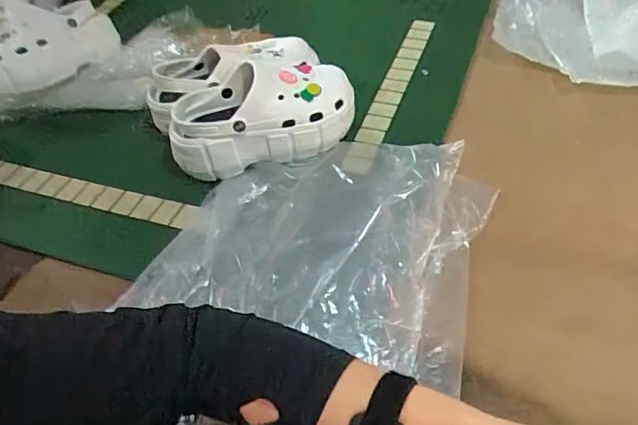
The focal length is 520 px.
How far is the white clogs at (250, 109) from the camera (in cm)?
72.6
